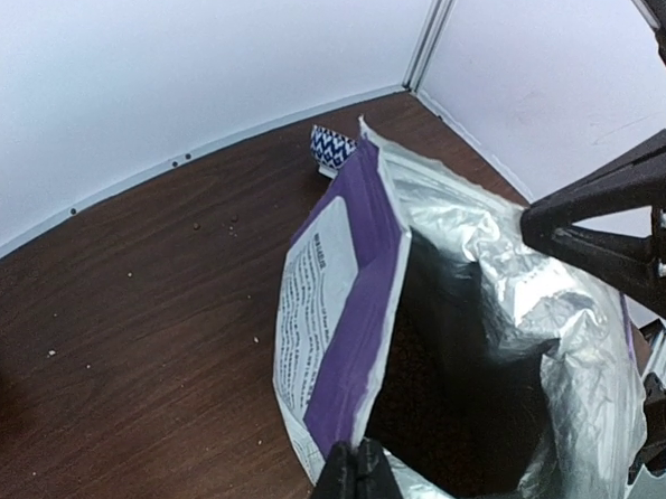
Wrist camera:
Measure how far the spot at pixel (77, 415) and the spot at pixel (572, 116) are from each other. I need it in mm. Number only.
821
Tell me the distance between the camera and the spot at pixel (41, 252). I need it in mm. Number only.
412
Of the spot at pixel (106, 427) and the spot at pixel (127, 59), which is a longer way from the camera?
spot at pixel (127, 59)
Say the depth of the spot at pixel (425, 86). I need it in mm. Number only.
750
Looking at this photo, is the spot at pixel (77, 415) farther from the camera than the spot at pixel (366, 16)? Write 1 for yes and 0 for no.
0
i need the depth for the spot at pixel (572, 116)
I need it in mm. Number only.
524
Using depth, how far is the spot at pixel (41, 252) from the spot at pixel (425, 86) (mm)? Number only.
772
